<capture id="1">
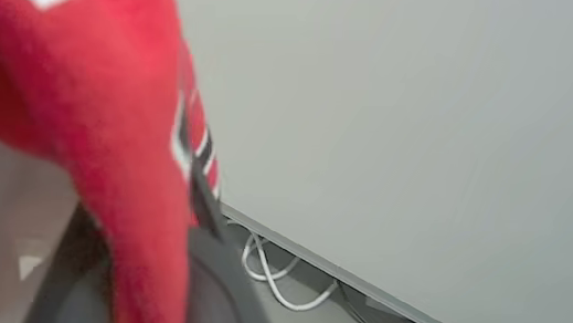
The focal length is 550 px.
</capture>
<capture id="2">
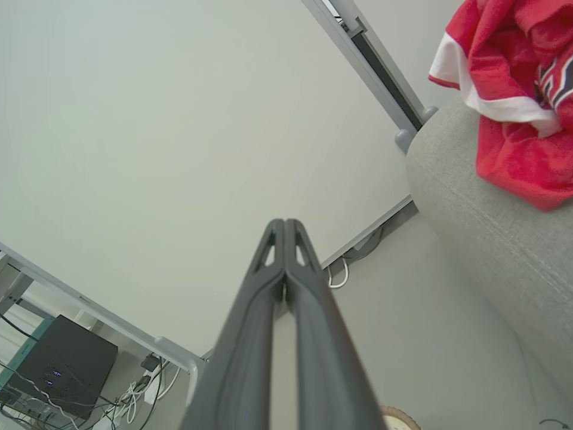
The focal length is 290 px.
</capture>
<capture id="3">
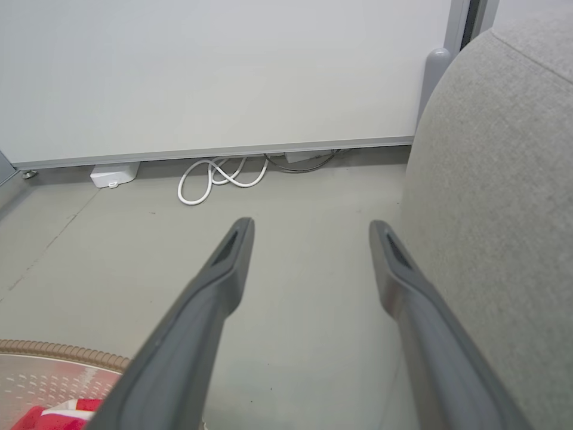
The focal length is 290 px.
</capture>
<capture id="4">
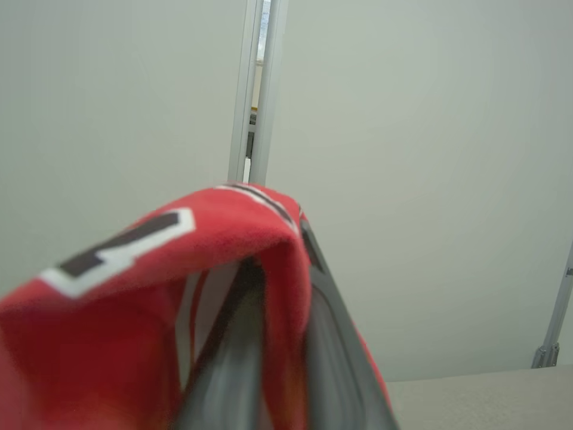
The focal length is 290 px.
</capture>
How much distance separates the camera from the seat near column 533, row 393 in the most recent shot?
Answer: approx. 46.4 centimetres
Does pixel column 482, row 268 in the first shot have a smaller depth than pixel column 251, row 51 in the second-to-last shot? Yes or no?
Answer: no
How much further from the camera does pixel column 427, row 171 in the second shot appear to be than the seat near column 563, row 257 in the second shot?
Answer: approx. 19.1 centimetres
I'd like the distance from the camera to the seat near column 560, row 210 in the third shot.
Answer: approx. 10.4 centimetres
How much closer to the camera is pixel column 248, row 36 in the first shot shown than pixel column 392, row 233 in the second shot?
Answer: 17.1 centimetres
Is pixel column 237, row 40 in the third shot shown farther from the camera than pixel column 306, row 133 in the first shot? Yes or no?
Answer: no
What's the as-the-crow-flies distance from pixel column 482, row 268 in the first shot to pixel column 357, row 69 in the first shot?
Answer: approx. 27.0 centimetres
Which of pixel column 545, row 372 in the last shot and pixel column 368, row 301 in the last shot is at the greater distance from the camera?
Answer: pixel column 368, row 301 in the last shot
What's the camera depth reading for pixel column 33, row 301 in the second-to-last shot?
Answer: approx. 51.1 centimetres
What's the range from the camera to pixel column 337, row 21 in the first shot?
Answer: approx. 63.6 centimetres
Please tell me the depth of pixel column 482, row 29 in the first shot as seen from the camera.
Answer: approx. 58.2 centimetres
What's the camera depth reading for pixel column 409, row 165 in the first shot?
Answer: approx. 67.8 centimetres
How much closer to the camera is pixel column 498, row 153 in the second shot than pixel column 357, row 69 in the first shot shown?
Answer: 41.8 centimetres
